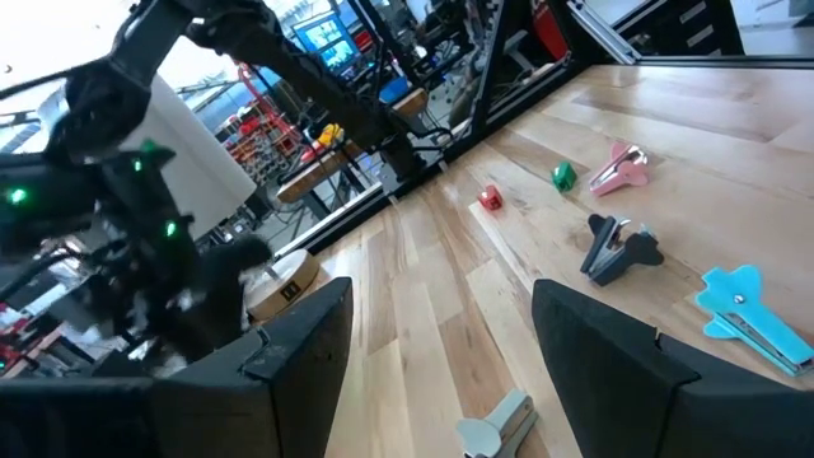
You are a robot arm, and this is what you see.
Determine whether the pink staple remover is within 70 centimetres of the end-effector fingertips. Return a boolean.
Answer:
true
